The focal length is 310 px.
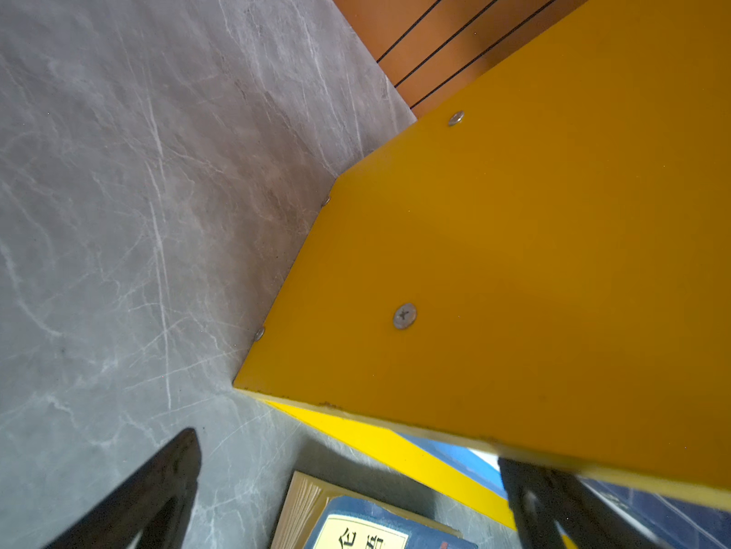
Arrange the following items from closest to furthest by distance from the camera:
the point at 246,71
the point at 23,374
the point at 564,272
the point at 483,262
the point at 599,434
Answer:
the point at 599,434, the point at 564,272, the point at 483,262, the point at 23,374, the point at 246,71

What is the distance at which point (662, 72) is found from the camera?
101 millimetres

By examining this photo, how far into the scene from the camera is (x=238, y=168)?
0.23 metres

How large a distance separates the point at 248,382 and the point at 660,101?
8.45 inches

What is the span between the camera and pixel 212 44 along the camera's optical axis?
0.774 ft

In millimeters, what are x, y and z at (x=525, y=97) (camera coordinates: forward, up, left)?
(148, 79, -75)

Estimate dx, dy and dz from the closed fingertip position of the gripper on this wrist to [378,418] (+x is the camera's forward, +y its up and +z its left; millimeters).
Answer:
(7, 5, -9)

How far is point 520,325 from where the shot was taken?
0.281 feet

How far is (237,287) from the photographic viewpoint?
0.22 meters

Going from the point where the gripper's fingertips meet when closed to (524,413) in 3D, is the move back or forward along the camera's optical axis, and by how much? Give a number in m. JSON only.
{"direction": "back", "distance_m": 0.021}

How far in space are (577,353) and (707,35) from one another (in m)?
0.10

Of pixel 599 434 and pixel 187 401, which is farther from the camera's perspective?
pixel 187 401

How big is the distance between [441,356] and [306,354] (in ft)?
0.27

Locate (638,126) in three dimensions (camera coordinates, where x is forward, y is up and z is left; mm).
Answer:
(95, 41, -81)

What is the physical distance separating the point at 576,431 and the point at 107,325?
0.21m

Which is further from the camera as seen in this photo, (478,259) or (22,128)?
(22,128)

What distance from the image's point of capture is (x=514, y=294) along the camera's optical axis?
92mm

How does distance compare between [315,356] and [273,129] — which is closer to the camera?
[315,356]

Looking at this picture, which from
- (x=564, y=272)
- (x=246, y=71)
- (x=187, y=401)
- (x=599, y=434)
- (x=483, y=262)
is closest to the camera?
(x=599, y=434)

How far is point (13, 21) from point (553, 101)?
0.917 feet

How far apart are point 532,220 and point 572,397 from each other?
5.5 cm

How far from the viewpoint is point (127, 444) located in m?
0.16

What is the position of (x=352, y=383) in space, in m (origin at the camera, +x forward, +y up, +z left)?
(0.121, -0.039, 0.006)

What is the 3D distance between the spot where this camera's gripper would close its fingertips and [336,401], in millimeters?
28

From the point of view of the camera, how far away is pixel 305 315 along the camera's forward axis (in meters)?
0.18

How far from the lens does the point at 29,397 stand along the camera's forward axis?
14.0 cm

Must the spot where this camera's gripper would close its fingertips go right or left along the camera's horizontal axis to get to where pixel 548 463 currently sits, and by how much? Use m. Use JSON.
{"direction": "right", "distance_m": 0.045}
